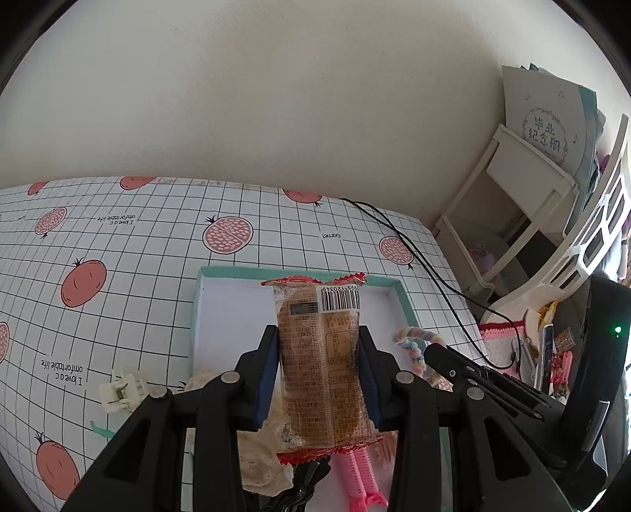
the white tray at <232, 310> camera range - 8.7 inches.
